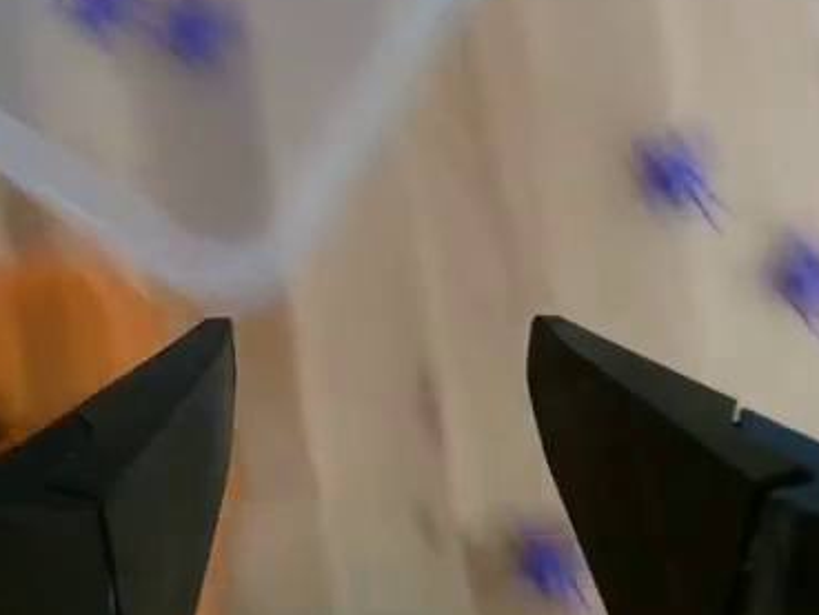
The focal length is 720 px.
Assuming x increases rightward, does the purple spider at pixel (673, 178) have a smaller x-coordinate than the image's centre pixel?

no

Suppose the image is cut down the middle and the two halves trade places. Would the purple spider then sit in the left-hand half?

yes

